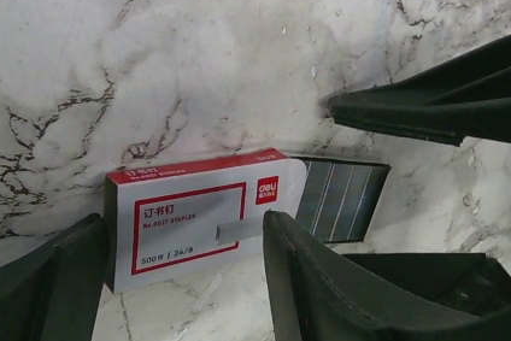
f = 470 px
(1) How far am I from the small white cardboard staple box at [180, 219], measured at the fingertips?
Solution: It's 8 millimeters.
